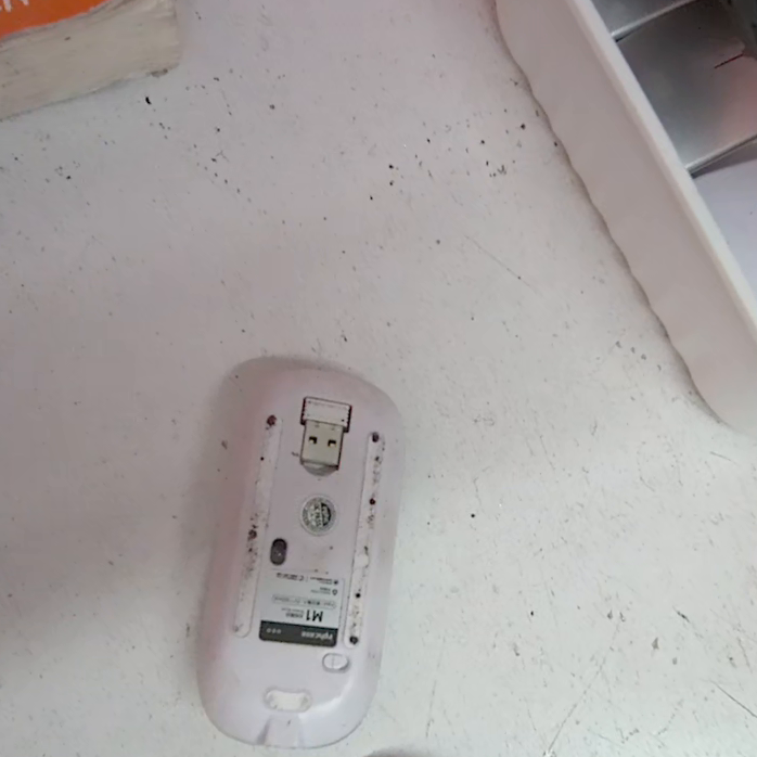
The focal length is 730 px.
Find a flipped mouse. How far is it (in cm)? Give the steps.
Pixel: (302, 552)
Edges: (217, 546), (390, 566)
Apparent size = sqrt((390 - 217)^2 + (566 - 546)^2) = 174 px
Physical size: about 5.3 cm
Depth = focal length * physical size / apparent size = 730 * 5.3 / 174 = 22.2 cm
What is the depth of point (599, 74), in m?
0.24
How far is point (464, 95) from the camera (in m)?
0.29
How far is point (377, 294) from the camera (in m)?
0.27
